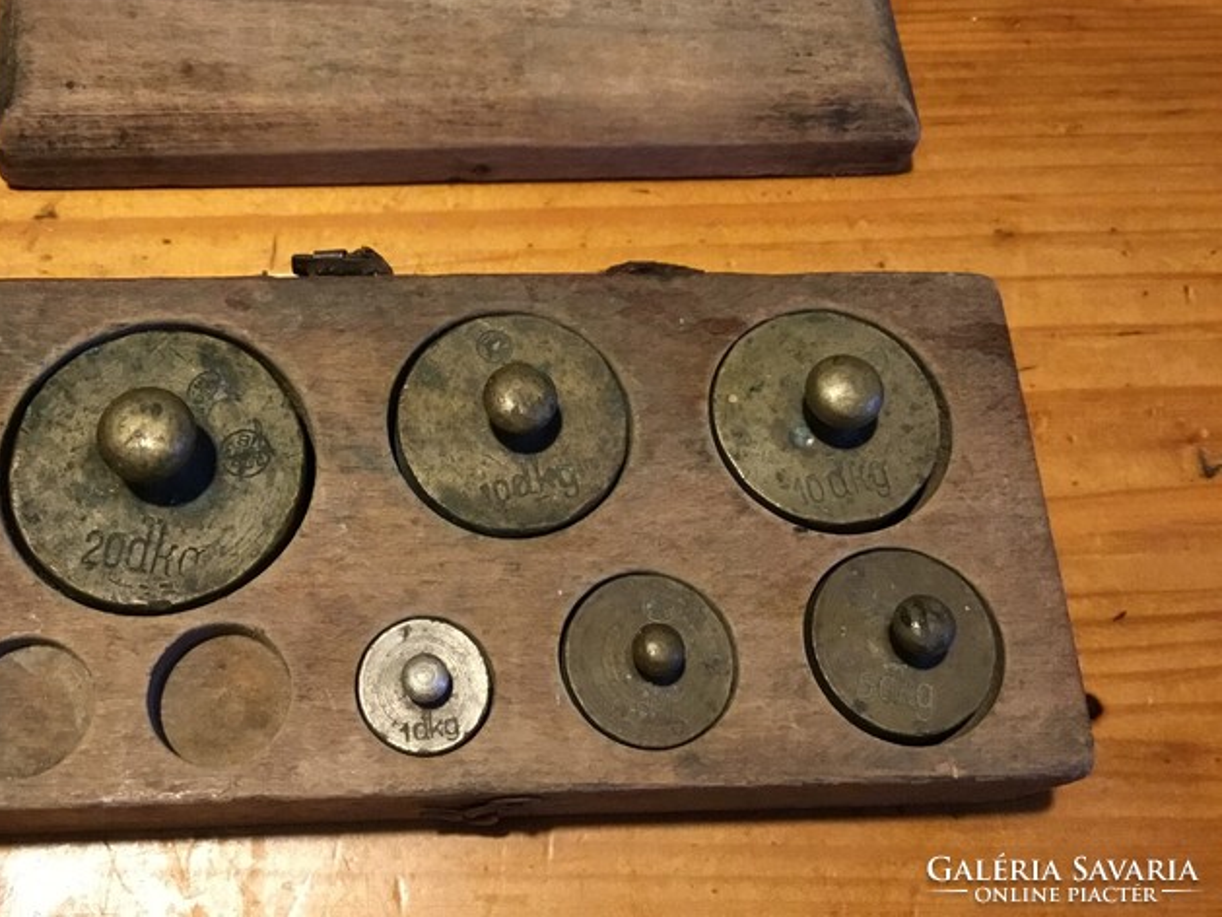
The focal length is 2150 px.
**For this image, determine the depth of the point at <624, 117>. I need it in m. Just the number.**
0.295

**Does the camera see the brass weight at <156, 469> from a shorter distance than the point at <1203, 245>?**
Yes

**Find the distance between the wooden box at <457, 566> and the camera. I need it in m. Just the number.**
0.260

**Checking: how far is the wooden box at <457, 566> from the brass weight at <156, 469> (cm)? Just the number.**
3.8

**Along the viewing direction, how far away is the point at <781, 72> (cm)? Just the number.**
29.7

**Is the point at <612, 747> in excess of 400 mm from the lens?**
No

